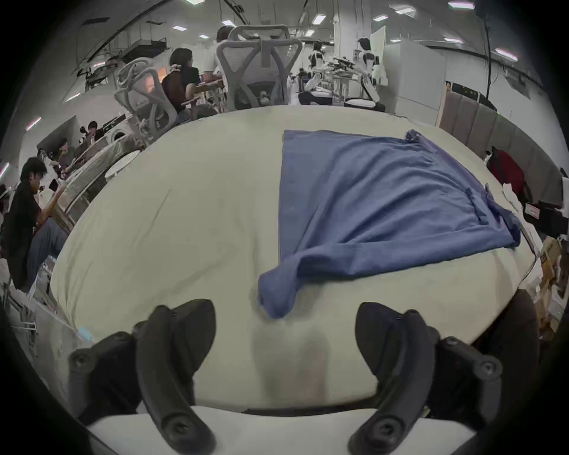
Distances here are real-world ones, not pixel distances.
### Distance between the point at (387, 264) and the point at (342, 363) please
110mm

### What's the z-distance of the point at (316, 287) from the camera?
160mm

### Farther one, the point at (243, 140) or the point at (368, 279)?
The point at (243, 140)

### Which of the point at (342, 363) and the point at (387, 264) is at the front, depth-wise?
The point at (342, 363)

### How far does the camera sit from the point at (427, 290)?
140mm

